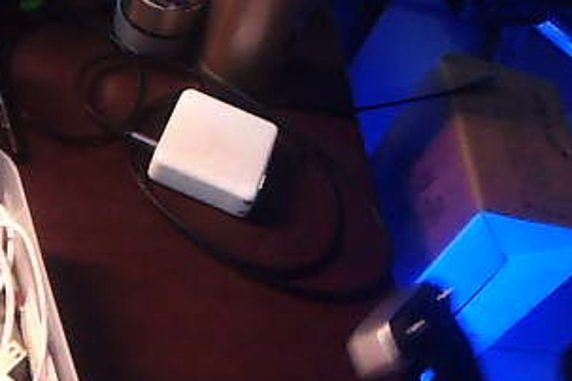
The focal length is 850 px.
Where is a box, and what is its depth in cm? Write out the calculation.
Position in the image: (487, 191)
Edge pixels: (408, 105), (559, 281)
Size in the image = √((559 - 408)² + (281 - 105)²) = 232 px
Physical size ≈ 19.7 cm
Distance = focal length × physical size / size in the image = 850 × 19.7 / 232 = 72.2 cm
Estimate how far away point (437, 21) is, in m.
2.194
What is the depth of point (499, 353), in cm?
163.3
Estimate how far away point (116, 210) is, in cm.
59.7
